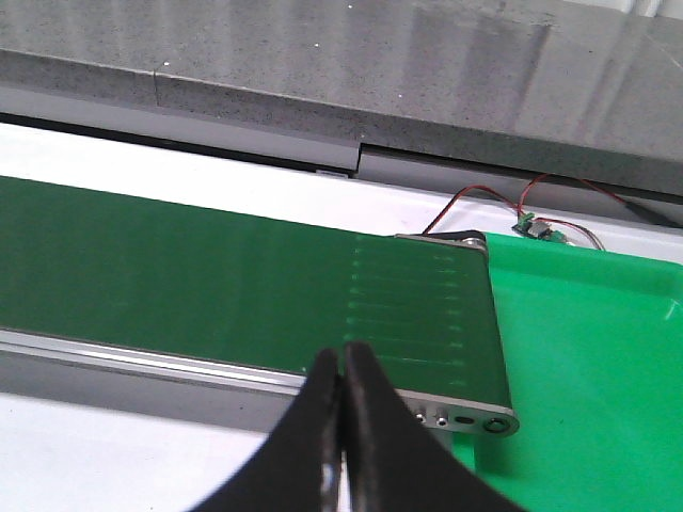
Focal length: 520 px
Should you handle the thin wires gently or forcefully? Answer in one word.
Gently

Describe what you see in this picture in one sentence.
A dark green, belt-like surface in a metal frame sits on a white surface beside a bright green flat area, with thin red and black wires and a small circuit board behind, a grey speckled slab across the back, and dark gripper fingers in the foreground.

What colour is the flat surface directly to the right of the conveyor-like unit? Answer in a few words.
Bright green

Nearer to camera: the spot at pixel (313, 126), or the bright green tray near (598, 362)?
In the depth comparison of the spot at pixel (313, 126) and the bright green tray near (598, 362), the closer one is the bright green tray near (598, 362).

